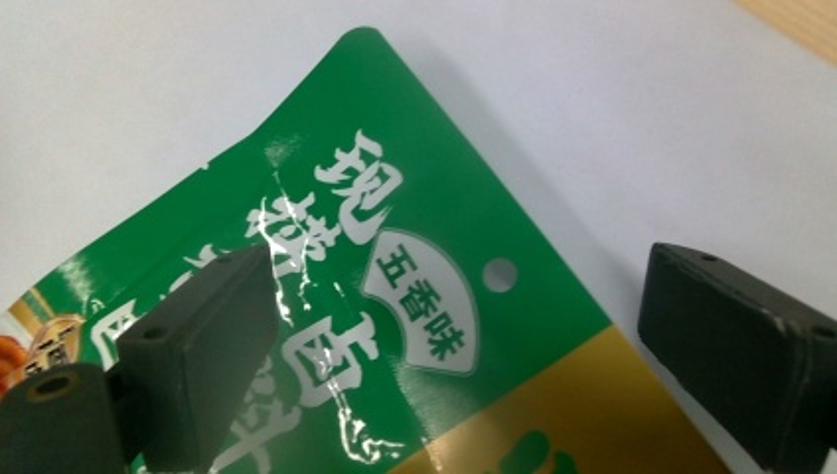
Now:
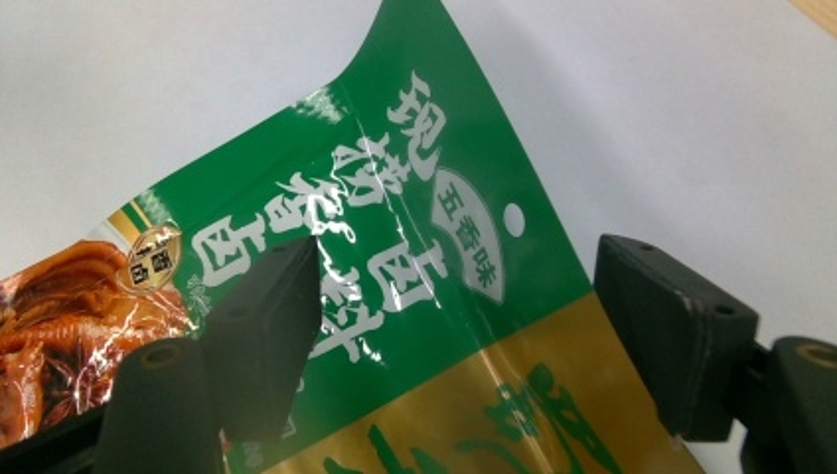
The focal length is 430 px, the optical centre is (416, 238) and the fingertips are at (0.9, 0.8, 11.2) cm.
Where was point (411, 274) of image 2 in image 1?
[334, 357]
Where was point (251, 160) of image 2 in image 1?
[159, 234]
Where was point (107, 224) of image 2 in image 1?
[7, 315]
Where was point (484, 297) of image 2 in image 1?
[439, 372]
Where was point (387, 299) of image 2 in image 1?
[305, 390]
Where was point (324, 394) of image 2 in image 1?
out of view
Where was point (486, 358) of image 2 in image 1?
[437, 451]
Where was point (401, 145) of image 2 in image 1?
[331, 205]
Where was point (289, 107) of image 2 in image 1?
[201, 170]
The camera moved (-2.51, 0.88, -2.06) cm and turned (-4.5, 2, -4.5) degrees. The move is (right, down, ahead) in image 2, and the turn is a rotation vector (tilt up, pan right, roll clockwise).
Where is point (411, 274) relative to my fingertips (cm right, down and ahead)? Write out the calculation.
Same point in image 1: (334, 357)
Lens distortion: small
Corrected for the turn = (334, 357) rotated by (4.5, -2, 4.5) degrees = (312, 315)
Parallax in x = 312 - 411 = -99 px
Pixels from centre = 312 - 416 = -104 px
Depth = (focal length × move right - pixels from centre × move ahead) / parallax = (430 × (-2.51) - (-104) × (-2.06)) / (-99) = (-1079.3 - 214.24) / (-99) = -1293.54 / (-99) = 13.1 cm
Right of the camera = (x - centre x) × depth / focal length = (411 - 416) × 13.1 / 430 = -0.2 cm
Down from the camera = (y - centre y) × depth / focal length = (274 - 238) × 13.1 / 430 = 1.1 cm
Offset = (right, down, depth) - fingertips = (-0.2, 1.1, 13.1) - (0.9, 0.8, 11.2) = (-1.1, 0.3, 1.9) cm
Between the fingers? no
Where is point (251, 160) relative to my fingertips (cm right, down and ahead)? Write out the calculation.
Same point in image 1: (159, 234)
Lens distortion: small
Corrected for the turn = (159, 234) rotated by (4.5, -2, 4.5) degrees = (139, 178)
Parallax in x = 139 - 251 = -112 px
Pixels from centre = 139 - 416 = -277 px
Depth = (focal length × move right - pixels from centre × move ahead) / parallax = (430 × (-2.51) - (-277) × (-2.06)) / (-112) = (-1079.3 - 570.62) / (-112) = -1649.92 / (-112) = 14.7 cm
Right of the camera = (x - centre x) × depth / focal length = (251 - 416) × 14.7 / 430 = -5.6 cm
Down from the camera = (y - centre y) × depth / focal length = (160 - 238) × 14.7 / 430 = -2.7 cm
Offset = (right, down, depth) - fingertips = (-5.6, -2.7, 14.7) - (0.9, 0.8, 11.2) = (-6.5, -3.5, 3.5) cm
Between the fingers? no
